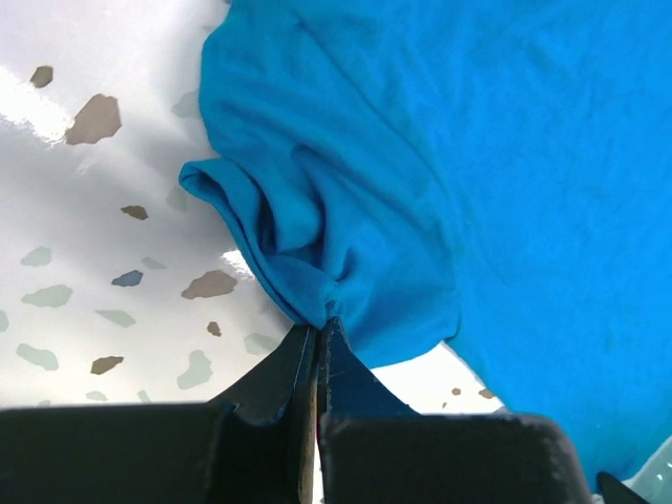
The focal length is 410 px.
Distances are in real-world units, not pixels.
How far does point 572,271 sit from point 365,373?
22.8cm

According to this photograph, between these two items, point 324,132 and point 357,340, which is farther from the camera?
point 357,340

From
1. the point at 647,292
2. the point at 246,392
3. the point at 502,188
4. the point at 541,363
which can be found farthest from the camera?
the point at 647,292

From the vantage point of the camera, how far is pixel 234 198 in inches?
5.75

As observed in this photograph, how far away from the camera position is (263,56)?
14.3cm

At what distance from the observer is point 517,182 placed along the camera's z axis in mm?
216

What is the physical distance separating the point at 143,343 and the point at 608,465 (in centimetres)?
47.1

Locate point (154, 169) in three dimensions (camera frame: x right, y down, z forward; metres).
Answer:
(-0.068, -0.031, 0.148)

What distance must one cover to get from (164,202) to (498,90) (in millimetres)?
155

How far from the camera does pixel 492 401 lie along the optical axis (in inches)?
11.60

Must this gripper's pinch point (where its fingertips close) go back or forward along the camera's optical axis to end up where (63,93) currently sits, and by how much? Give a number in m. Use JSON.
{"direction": "back", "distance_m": 0.020}

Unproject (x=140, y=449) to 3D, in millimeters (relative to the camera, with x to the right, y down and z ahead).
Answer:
(-16, 15, 31)

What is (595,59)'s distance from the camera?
204mm

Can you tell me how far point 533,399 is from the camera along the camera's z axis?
0.31 meters

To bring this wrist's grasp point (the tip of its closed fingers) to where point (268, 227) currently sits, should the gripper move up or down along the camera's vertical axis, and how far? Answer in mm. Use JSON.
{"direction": "up", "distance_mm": 35}

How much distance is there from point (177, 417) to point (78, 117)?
5.37 inches

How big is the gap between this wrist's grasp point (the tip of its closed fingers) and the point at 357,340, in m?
0.05

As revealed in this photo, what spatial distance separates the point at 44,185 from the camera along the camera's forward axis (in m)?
0.14

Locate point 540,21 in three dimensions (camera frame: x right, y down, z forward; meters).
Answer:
(0.089, -0.106, 0.183)

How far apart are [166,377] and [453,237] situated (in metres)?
0.15

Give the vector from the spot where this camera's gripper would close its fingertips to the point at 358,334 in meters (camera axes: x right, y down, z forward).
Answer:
(0.016, 0.014, 0.049)

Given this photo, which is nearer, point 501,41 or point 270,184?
point 270,184

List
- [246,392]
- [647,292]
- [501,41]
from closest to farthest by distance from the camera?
[246,392], [501,41], [647,292]

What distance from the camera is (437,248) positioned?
207mm

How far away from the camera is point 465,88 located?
182mm

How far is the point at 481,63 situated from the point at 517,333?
169mm

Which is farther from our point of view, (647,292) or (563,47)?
(647,292)
